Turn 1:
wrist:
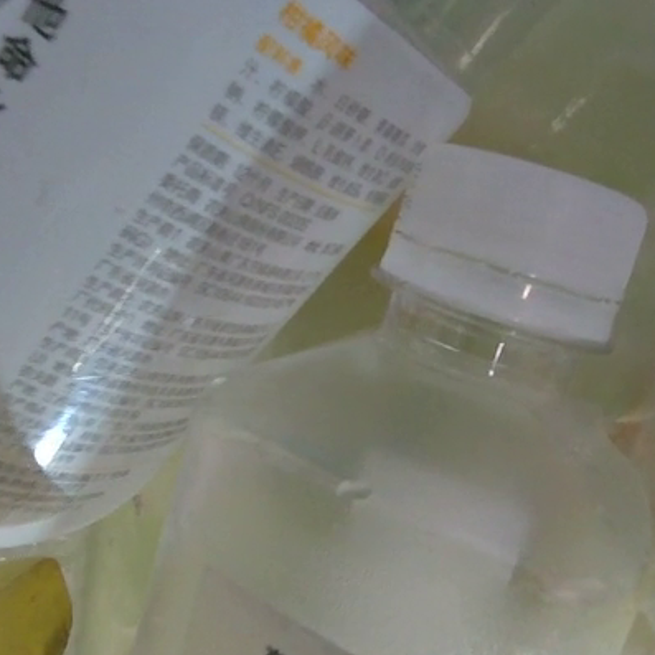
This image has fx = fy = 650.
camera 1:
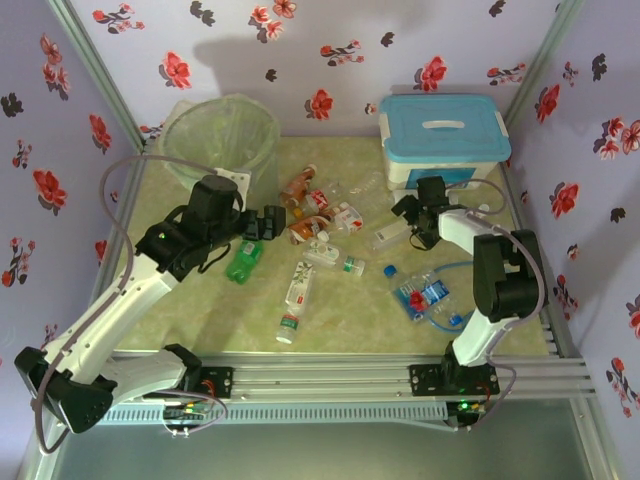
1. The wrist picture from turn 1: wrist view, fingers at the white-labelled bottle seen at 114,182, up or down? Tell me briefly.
Move the hand up.
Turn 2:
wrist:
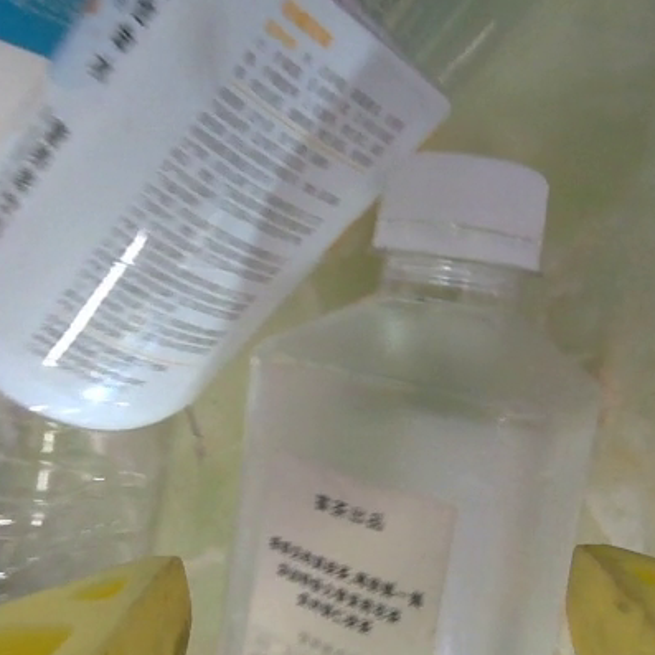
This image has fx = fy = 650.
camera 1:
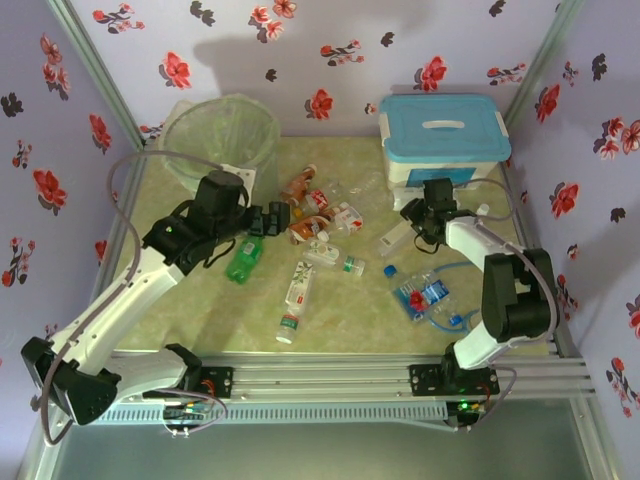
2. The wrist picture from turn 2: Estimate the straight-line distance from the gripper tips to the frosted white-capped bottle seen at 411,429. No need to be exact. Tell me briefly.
Estimated at 1 in.
